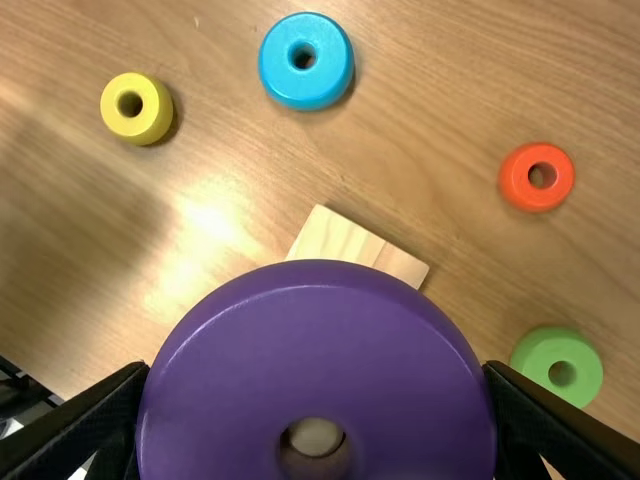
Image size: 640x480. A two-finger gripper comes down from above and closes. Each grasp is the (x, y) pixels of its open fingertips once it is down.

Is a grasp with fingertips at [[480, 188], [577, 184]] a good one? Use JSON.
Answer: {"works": true}

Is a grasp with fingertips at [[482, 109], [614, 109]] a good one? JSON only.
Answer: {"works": false, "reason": "misses"}

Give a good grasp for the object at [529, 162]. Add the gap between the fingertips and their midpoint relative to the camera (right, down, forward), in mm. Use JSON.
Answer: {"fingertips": [[516, 130], [539, 228]], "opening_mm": 66, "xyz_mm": [140, -40, 251]}

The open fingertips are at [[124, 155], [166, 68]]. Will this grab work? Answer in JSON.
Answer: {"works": true}

